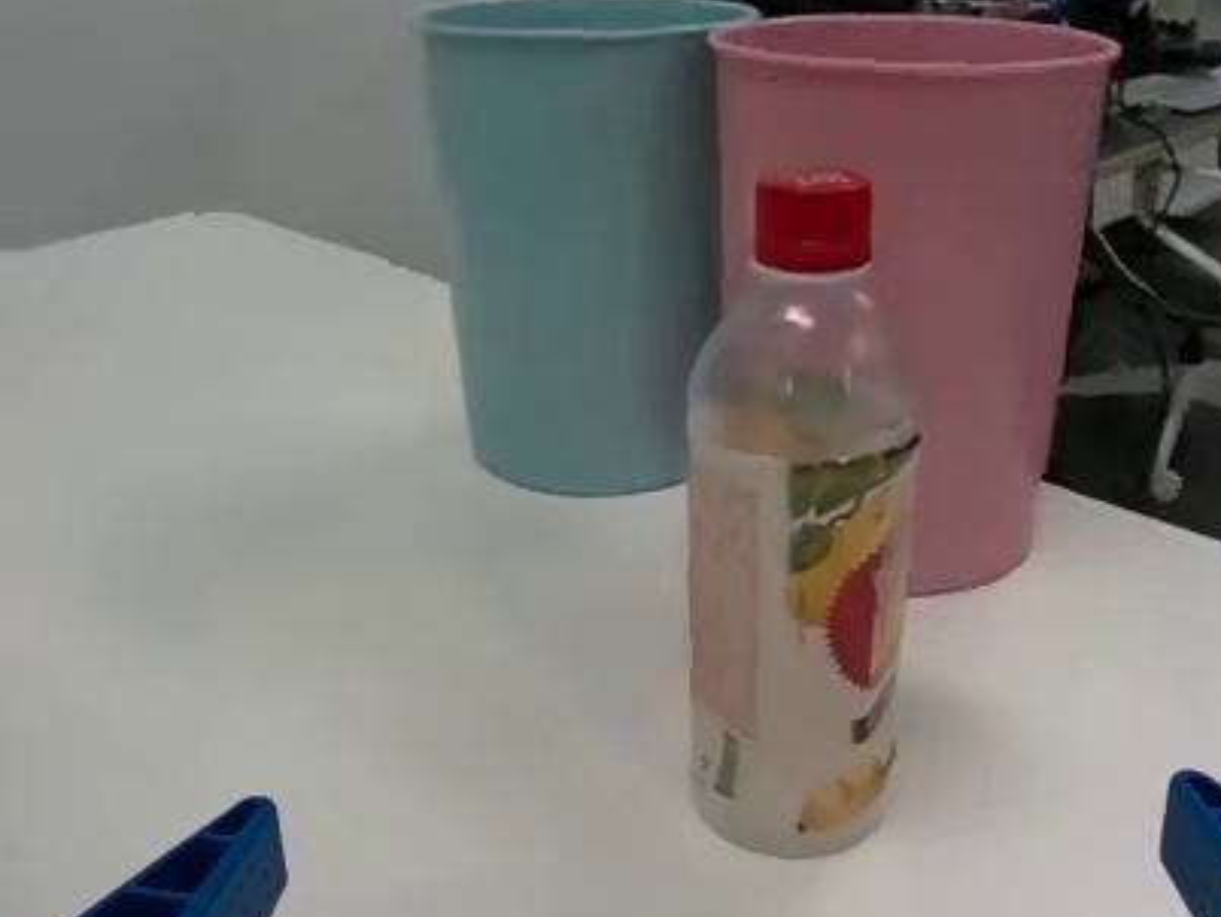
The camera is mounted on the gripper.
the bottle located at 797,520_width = 2.5 inches
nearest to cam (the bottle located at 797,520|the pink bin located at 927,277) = The bottle
